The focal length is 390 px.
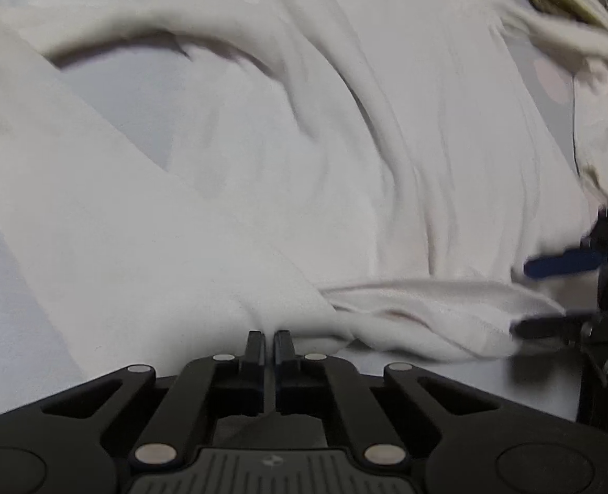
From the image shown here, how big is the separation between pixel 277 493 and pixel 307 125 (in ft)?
0.745

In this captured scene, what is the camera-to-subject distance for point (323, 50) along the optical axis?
0.890 ft

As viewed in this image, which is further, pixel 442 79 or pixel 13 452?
pixel 442 79

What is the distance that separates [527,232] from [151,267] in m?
0.274

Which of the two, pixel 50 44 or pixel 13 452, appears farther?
pixel 50 44

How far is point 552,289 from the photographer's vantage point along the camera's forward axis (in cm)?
27.0

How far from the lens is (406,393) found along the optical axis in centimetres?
8.4

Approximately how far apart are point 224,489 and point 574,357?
1.141 ft

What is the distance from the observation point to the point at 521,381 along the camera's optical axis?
25.5 cm

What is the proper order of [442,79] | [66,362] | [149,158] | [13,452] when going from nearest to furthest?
[13,452] < [66,362] < [149,158] < [442,79]

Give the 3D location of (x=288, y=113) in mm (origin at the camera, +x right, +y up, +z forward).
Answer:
(-9, 87, 247)

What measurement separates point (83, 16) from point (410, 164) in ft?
0.820

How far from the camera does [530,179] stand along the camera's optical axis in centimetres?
29.8

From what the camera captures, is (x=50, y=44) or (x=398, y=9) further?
(x=398, y=9)

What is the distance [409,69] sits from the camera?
0.291 m

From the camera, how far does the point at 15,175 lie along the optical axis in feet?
0.611

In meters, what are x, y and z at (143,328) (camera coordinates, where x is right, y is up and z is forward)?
(-0.080, -0.041, 0.181)

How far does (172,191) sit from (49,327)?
4.03 inches

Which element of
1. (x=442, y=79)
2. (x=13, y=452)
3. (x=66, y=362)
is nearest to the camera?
(x=13, y=452)

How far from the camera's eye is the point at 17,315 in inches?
6.71

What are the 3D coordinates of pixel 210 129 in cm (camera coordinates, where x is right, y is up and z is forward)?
(-5.7, 7.3, 22.9)

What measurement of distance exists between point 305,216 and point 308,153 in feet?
0.140

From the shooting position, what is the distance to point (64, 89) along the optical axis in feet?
0.671
